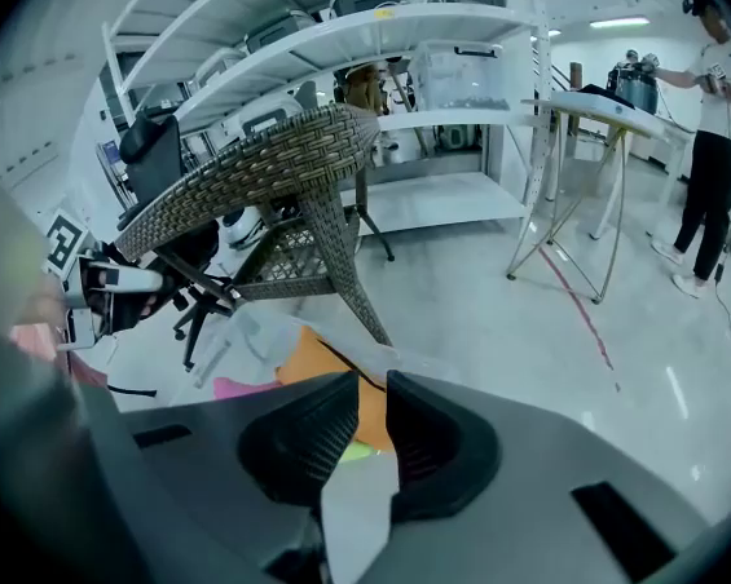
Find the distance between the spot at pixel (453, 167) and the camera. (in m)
About 1.121 m
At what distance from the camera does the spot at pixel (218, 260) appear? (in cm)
About 127.7 cm
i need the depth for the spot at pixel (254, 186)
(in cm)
About 17.6 cm
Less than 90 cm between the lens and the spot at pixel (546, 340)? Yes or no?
Yes
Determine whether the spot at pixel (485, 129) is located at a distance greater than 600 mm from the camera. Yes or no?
Yes
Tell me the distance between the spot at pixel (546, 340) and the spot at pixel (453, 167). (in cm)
About 119.9 cm
